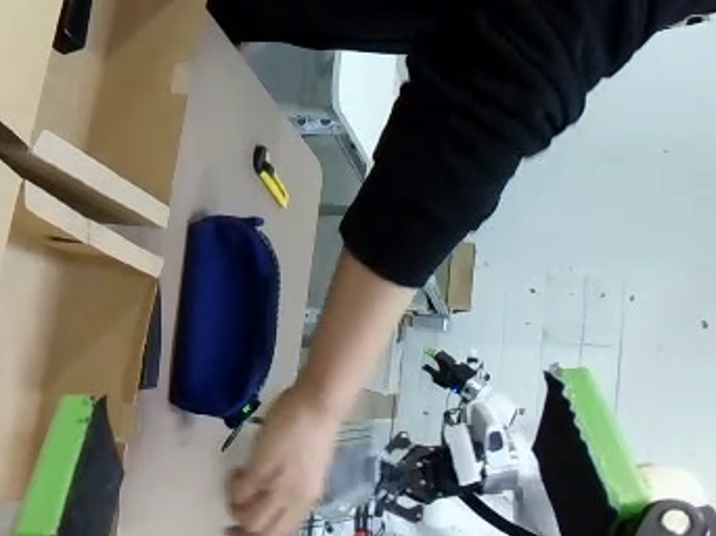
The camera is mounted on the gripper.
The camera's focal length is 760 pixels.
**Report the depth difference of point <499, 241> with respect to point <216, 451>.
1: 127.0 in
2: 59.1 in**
1

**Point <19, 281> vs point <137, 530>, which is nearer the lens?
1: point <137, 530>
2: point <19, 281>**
2

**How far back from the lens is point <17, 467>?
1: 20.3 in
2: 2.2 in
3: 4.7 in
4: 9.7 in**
1

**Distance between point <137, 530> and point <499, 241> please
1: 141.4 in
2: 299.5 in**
1

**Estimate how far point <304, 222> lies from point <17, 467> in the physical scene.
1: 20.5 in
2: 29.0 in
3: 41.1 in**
2

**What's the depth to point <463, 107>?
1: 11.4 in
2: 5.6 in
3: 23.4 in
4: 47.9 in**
3

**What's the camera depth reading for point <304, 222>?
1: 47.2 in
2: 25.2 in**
1

